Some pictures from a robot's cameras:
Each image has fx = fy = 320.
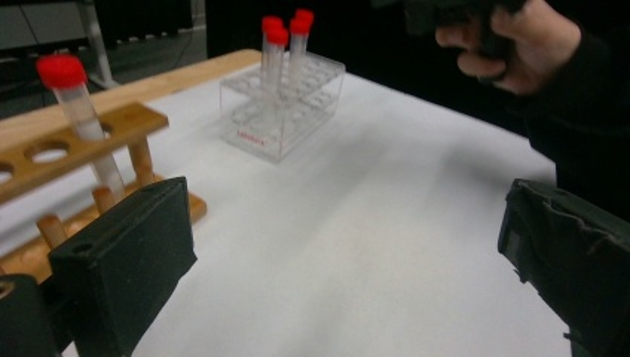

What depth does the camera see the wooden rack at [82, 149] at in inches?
around 8 inches
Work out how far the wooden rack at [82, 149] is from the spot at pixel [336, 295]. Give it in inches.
around 8 inches
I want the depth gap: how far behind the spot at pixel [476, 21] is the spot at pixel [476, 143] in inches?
around 8 inches
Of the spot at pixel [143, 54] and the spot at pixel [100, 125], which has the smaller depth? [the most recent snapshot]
the spot at pixel [100, 125]
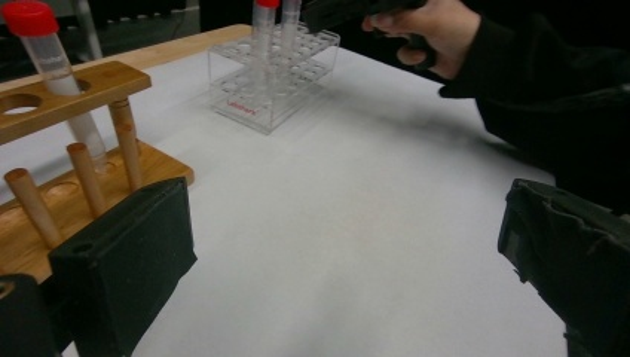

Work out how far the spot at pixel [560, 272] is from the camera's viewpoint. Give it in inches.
around 3 inches
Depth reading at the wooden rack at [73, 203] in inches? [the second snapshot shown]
around 9 inches
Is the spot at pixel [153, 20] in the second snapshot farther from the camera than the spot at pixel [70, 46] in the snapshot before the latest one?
yep
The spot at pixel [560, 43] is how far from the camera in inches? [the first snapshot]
around 11 inches
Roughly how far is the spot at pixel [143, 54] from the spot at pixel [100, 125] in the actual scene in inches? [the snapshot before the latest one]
around 86 inches
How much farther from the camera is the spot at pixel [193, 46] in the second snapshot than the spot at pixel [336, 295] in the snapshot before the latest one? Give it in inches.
12 inches
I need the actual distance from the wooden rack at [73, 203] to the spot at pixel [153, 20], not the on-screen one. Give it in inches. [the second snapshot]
around 96 inches
